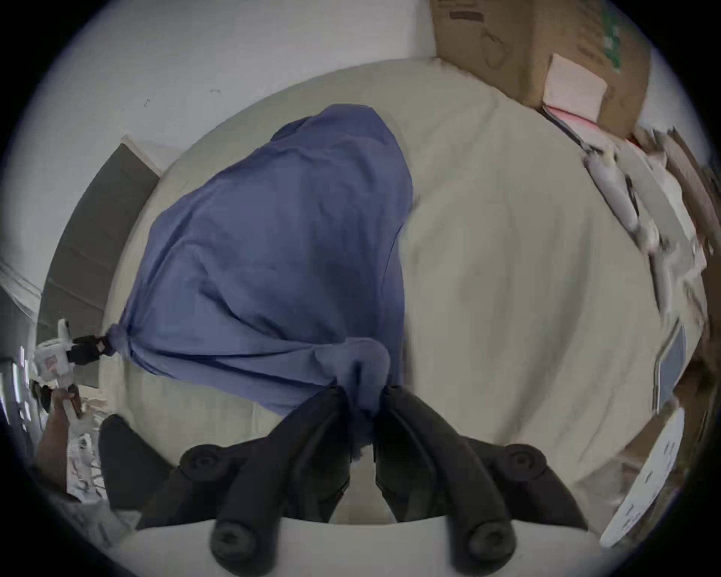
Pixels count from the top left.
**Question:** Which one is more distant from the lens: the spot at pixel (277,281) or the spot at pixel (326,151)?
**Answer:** the spot at pixel (326,151)

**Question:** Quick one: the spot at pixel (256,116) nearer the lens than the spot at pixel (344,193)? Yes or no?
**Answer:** no

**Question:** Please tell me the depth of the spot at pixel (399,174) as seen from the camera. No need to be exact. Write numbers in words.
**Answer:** twenty-one centimetres

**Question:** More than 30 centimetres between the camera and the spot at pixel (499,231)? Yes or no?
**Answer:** no

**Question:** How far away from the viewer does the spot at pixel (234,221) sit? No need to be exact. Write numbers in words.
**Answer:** twenty-four centimetres

